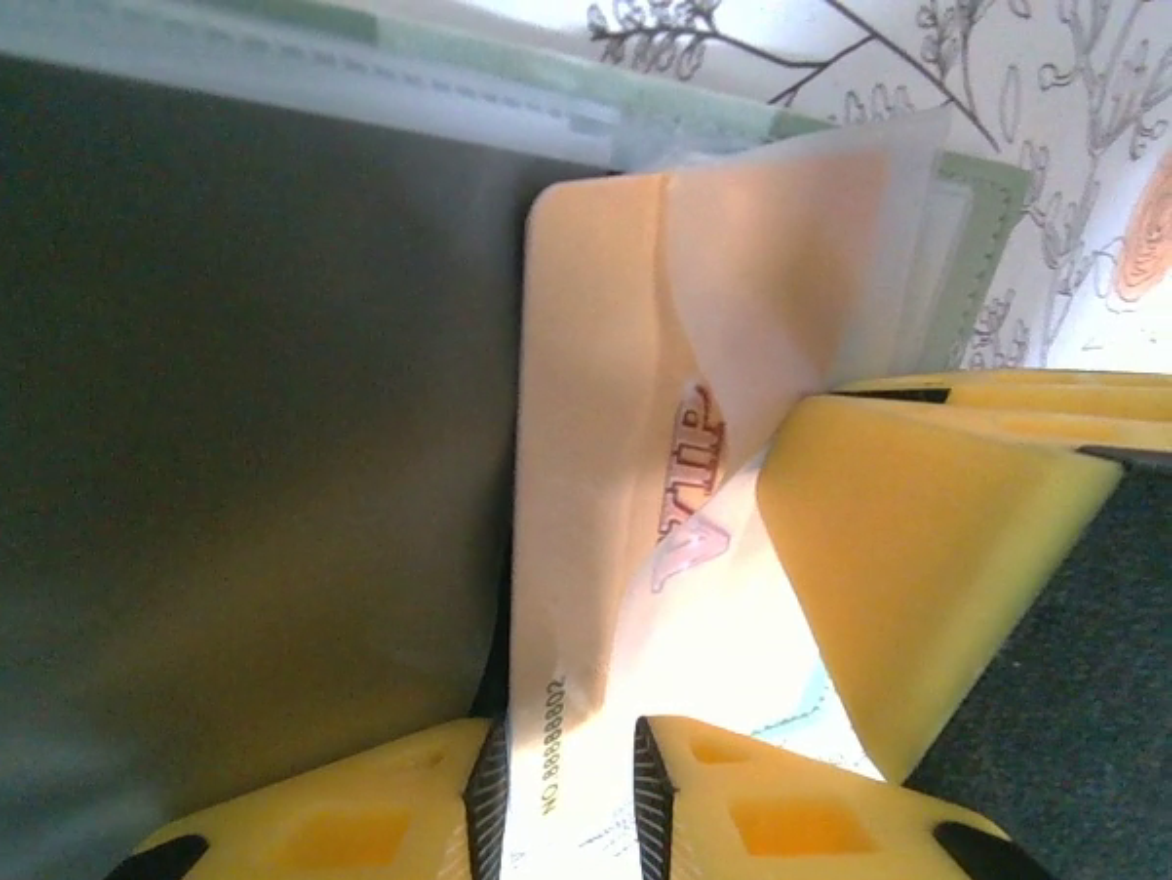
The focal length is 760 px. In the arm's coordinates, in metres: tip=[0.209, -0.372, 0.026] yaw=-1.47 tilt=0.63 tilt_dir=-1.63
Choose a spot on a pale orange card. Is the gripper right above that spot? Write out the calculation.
Pale orange card: pixel (599, 488)
Where the gripper would land: (542, 718)
Error right in the image ≈ 0.007 m
Error up in the image ≈ 0.033 m
Image right, in the arm's axes = (cos(yaw), sin(yaw)) = (cos(-1.47), sin(-1.47)) = (0.101, -0.995)
Image up, in the arm's axes = (-sin(yaw), cos(yaw)) = (0.995, 0.101)
Move = error right × image right + error up × image up = 0.007 × (0.101, -0.995) + 0.033 × (0.995, 0.101) = (0.034, -0.004) m
New position = tip + move = (0.209, -0.372) + (0.034, -0.004) = (0.243, -0.376) m
Length of the move = √(0.034² + (-0.004)²) = 0.034 m
Lined up (within 0.02 m)? 0.034 ≥ 0.02, so no
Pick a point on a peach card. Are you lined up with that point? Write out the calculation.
Peach card: pixel (599, 391)
Where the gripper would land: (542, 718)
Error right in the image ≈ 0.008 m
Error up in the image ≈ 0.044 m
Image right, in the arm's axes = (cos(yaw), sin(yaw)) = (cos(-1.47), sin(-1.47)) = (0.101, -0.995)
Image up, in the arm's axes = (-sin(yaw), cos(yaw)) = (0.995, 0.101)
Move = error right × image right + error up × image up = 0.008 × (0.101, -0.995) + 0.044 × (0.995, 0.101) = (0.045, -0.004) m
New position = tip + move = (0.209, -0.372) + (0.045, -0.004) = (0.254, -0.376) m
Length of the move = √(0.045² + (-0.004)²) = 0.045 m
Lined up (within 0.02 m)? 0.045 ≥ 0.02, so no
